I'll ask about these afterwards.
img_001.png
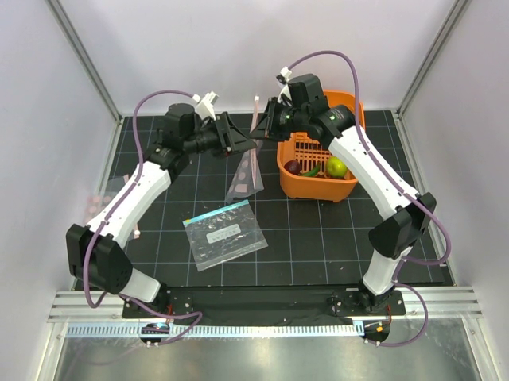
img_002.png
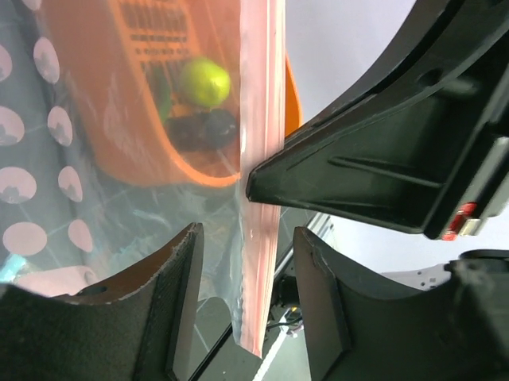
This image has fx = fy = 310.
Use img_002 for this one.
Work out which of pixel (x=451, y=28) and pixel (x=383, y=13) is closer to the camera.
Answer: Pixel (x=451, y=28)
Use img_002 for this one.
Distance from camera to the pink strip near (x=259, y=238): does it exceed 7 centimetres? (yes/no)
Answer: Yes
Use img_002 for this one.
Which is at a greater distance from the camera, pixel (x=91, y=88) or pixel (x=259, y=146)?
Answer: Pixel (x=91, y=88)
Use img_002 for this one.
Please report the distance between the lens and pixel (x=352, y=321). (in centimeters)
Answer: 6.3 centimetres
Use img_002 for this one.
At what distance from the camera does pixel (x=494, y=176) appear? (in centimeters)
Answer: 12.6 centimetres
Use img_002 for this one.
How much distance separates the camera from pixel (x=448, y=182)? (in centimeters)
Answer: 12.8 centimetres
